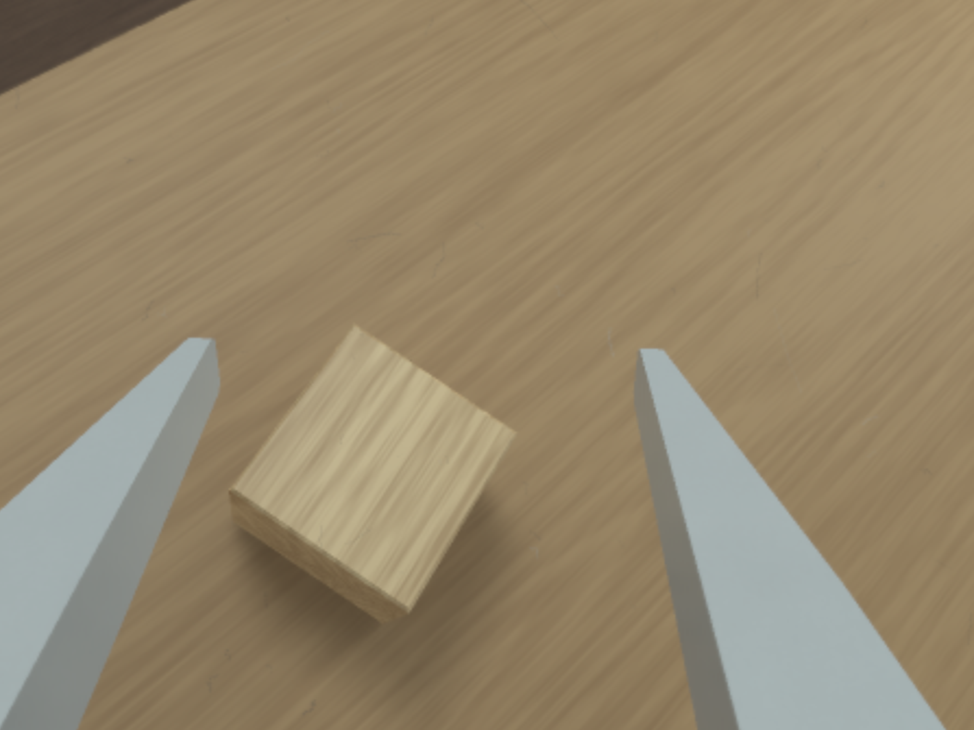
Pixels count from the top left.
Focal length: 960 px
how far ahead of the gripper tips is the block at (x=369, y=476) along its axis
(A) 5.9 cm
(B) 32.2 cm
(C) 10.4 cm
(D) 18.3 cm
A
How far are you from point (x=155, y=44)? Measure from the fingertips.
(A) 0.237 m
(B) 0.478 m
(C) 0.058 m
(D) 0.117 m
A
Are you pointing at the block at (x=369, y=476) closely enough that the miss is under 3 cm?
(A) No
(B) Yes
A
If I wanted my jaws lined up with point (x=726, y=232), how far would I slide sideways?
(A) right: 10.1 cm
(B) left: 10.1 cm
A
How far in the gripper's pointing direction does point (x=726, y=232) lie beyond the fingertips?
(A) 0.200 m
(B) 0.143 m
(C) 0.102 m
A
